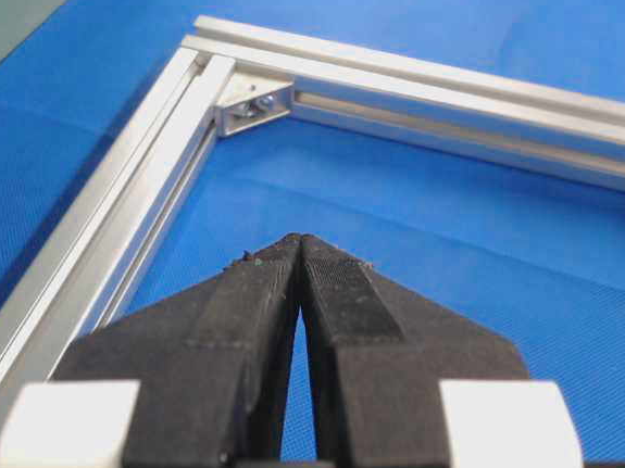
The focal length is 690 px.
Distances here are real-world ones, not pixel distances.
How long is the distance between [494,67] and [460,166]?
0.09 metres

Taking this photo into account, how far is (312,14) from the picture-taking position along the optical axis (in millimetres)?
427

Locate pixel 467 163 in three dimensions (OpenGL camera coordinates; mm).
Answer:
(77, 35, -345)

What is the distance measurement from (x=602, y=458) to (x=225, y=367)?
215mm

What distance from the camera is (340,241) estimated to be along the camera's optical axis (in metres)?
0.30

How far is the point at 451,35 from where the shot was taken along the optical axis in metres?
0.42

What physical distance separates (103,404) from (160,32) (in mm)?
369

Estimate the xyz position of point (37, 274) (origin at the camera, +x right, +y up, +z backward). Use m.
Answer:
(-0.101, -0.015, -0.251)

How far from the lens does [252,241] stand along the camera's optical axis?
0.987 ft

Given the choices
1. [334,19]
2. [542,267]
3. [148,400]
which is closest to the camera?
[148,400]

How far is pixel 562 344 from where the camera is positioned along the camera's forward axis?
0.907 feet

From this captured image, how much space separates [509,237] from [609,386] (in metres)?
0.08

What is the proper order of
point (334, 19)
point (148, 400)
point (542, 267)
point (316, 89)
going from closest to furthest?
point (148, 400) < point (542, 267) < point (316, 89) < point (334, 19)

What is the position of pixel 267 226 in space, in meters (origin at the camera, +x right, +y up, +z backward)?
(-0.020, 0.003, -0.307)

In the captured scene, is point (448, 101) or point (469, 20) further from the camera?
point (469, 20)

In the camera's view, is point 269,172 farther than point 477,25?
No

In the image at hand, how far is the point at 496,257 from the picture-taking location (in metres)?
0.30

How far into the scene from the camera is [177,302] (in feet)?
0.31

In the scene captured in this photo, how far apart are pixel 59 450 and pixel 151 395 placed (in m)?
0.01

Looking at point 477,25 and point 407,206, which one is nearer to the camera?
point 407,206

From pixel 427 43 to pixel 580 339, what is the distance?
0.21 metres

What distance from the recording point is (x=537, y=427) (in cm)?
6.5

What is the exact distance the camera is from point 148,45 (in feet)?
1.29
